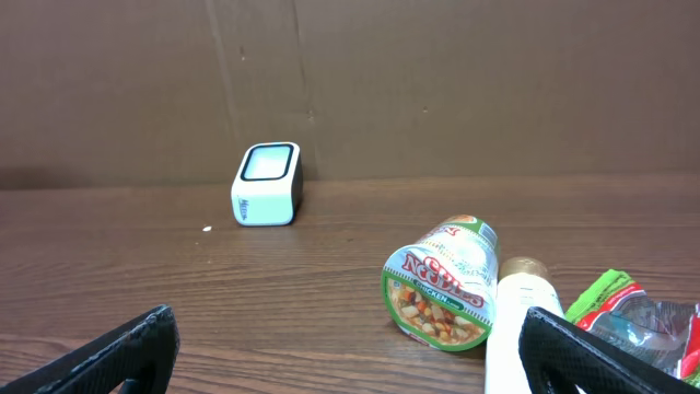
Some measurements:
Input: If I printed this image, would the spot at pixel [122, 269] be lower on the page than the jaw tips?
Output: No.
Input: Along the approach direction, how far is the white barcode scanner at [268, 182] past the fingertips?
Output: About 39.3 centimeters, forward only.
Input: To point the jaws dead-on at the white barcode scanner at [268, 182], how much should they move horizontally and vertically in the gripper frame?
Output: It's 11.4 centimeters to the left and 12.0 centimeters down.
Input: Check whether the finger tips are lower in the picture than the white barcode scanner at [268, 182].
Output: Yes.
